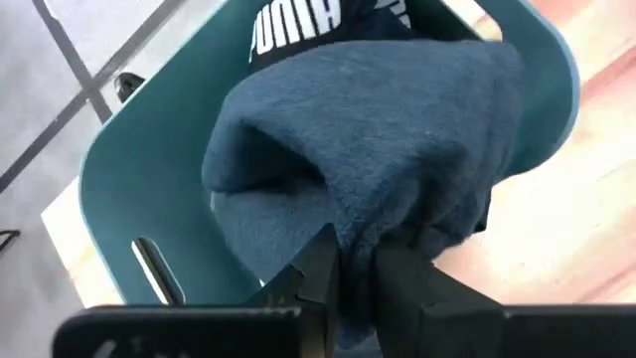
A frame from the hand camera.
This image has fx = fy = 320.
What depth would a depth sensor at the camera report for the spot at pixel 365,219? Answer: Approx. 3.5 inches.
How long would a straight line from the spot at pixel 365,219 to the spot at pixel 420,210 be? Answer: Approx. 0.8 inches.
For the spot at pixel 40,118 and the spot at pixel 563,228, how much farther from the camera is the first? Answer: Approx. 53.9 inches.
From this vantage point, how far off is the dark navy cloth at 378,139? Answer: Approx. 3.8 inches.
As seen in the photo, which lies farther from the camera: the teal bin at 130,170 or the spot at pixel 543,18? Answer: The teal bin at 130,170.
